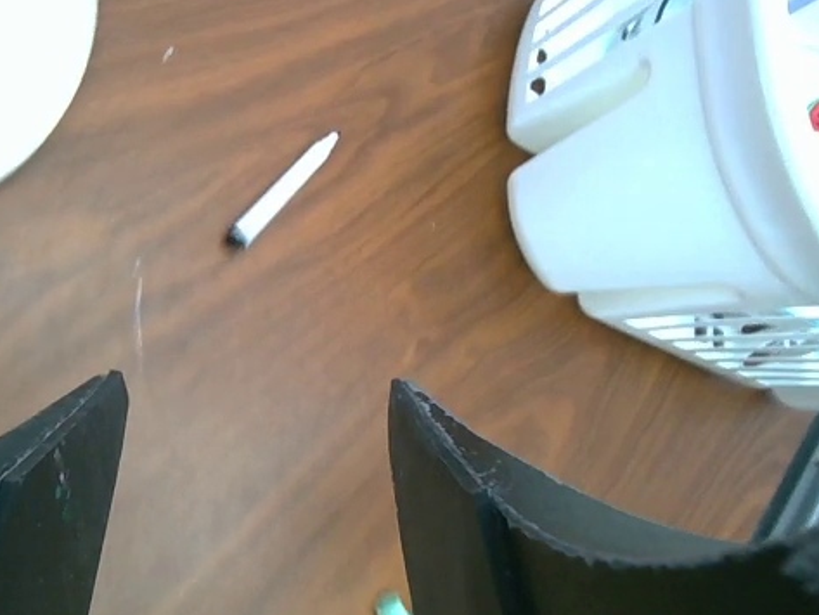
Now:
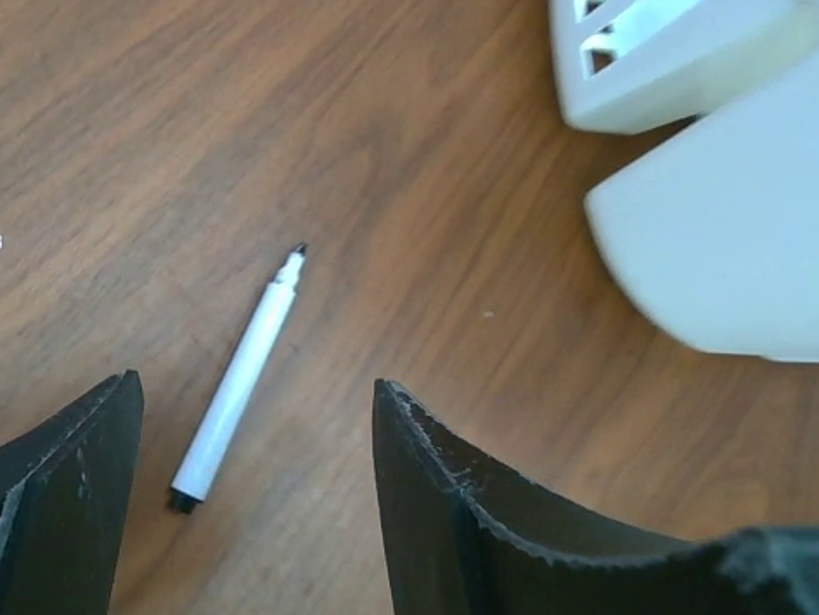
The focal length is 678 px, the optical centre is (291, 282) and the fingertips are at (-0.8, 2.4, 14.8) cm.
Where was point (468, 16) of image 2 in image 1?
[462, 54]
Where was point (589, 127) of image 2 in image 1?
[519, 136]
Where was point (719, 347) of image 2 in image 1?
[567, 286]
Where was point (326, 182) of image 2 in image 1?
[359, 106]
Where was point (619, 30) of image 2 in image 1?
[550, 76]
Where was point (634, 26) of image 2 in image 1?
[560, 73]
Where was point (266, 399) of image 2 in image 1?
[295, 209]
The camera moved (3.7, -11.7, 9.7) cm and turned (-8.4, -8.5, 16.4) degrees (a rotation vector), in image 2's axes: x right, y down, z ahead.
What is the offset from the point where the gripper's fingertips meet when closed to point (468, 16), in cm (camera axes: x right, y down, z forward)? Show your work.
Match in image 1: (462, 54)
Lens distortion: small
Without the rotation = (462, 54) rotated by (8.4, 8.5, -16.4) degrees = (492, -136)
Parallax in y = -136 - 16 = -152 px
Pixels from centre = -136 - 282 = -418 px
Depth = (focal length × move down - pixels from centre × move ahead) / parallax = (678 × (-11.7) - (-418) × 9.7) / (-152) = (-7932.6 - (-4054.6)) / (-152) = -3878 / (-152) = 25.5 cm
Right of the camera = (x - centre x) × depth / focal length = (468 - 291) × 25.5 / 678 = 6.7 cm
Down from the camera = (y - centre y) × depth / focal length = (16 - 282) × 25.5 / 678 = -10.0 cm
Offset = (right, down, depth) - fingertips = (6.7, -10.0, 25.5) - (-0.8, 2.4, 14.8) = (7.5, -12.4, 10.7) cm
Would the fingertips close on that exact spot? no
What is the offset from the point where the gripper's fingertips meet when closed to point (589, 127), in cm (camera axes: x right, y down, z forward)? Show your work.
Match in image 1: (519, 136)
Lens distortion: small
Without the rotation = (519, 136) rotated by (8.4, 8.5, -16.4) degrees = (579, -66)
Parallax in y = -66 - 127 = -193 px
Pixels from centre = -66 - 282 = -348 px
Depth = (focal length × move down - pixels from centre × move ahead) / parallax = (678 × (-11.7) - (-348) × 9.7) / (-193) = (-7932.6 - (-3375.6)) / (-193) = -4557 / (-193) = 23.6 cm
Right of the camera ≈ 10.5 cm
Down from the camera ≈ -5.5 cm
Offset = (right, down, depth) - fingertips = (10.5, -5.5, 23.6) - (-0.8, 2.4, 14.8) = (11.3, -7.9, 8.8) cm
Would the fingertips close on that exact spot? no
